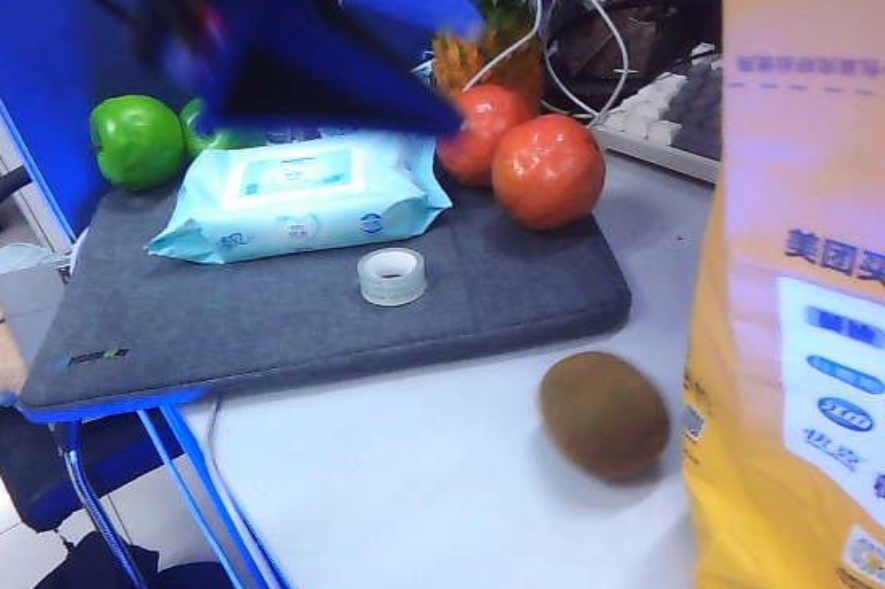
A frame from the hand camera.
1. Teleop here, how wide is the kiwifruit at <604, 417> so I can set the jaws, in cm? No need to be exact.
7
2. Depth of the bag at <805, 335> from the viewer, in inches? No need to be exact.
8
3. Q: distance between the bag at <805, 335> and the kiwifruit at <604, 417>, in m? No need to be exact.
0.17
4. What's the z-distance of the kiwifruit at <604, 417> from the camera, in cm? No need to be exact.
37
